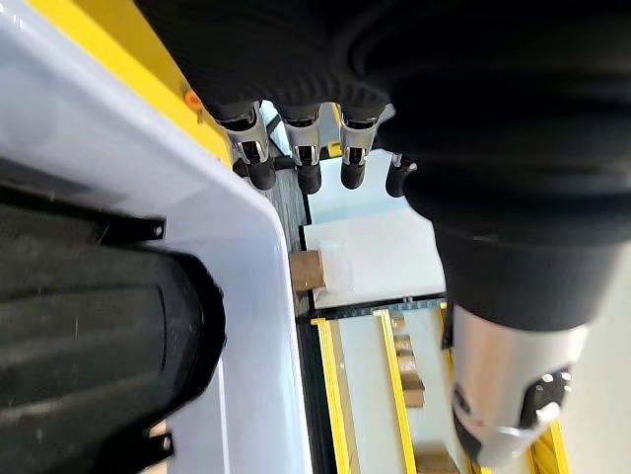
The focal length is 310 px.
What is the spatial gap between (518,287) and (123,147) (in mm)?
173

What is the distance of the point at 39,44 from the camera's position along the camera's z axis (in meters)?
0.097

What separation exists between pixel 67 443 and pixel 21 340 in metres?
0.051

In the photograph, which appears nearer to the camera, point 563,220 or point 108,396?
point 563,220

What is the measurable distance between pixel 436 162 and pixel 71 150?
0.162 meters

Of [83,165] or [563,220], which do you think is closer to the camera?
[563,220]

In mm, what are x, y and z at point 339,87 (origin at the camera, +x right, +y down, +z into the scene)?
(4, -41, 75)

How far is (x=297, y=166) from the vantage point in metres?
0.174

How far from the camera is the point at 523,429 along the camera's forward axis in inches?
3.00

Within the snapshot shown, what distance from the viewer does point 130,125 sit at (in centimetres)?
14.0

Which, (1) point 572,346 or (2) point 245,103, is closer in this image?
(1) point 572,346

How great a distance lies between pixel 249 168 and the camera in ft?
0.522

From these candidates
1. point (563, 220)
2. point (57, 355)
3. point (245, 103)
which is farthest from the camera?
point (57, 355)

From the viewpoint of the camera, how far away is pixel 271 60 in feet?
0.228

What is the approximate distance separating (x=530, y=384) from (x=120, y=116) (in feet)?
0.565

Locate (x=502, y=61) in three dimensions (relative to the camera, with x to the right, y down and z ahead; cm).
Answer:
(2.7, -2.9, 4.6)

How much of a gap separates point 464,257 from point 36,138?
169mm

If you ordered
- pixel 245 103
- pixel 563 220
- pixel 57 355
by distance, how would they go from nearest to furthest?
pixel 563 220, pixel 245 103, pixel 57 355

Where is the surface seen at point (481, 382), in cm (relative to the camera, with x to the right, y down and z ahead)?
(3.9, 3.1, 7.6)

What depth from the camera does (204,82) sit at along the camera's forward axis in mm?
82

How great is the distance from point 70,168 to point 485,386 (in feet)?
0.637

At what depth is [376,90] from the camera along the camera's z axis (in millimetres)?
66

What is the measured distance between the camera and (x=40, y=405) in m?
0.133
